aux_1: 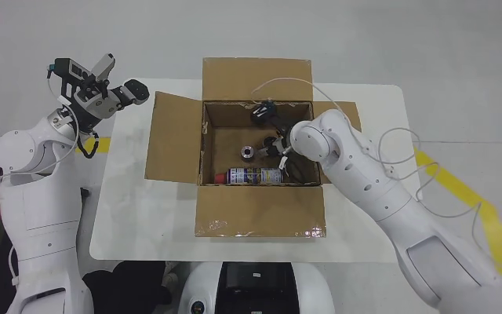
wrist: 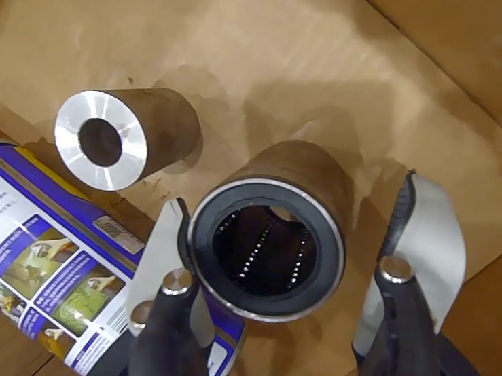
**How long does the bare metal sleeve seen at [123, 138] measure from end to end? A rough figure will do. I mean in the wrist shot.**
6 cm

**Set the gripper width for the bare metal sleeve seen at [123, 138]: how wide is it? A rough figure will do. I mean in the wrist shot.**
4 cm

